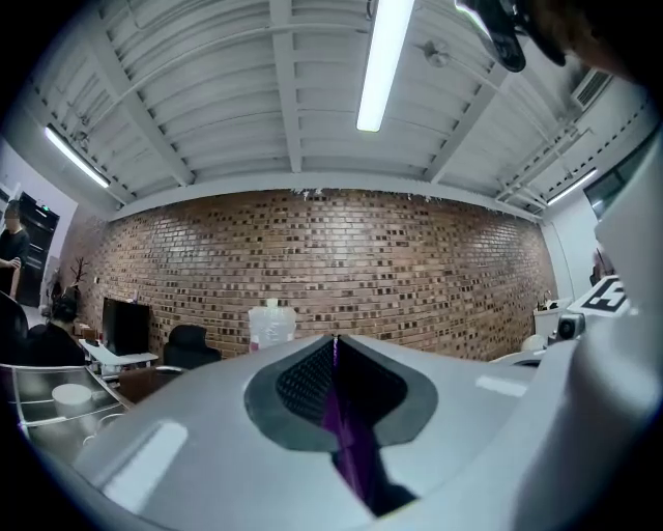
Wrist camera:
point (235, 353) depth estimate - 1.38 meters
depth at point (342, 180) - 2.20 meters
point (295, 176) or point (264, 118) farther away - point (295, 176)
distance from point (264, 118) to point (342, 180) - 1.36 meters
dist point (235, 353) to point (295, 176) - 2.45 meters
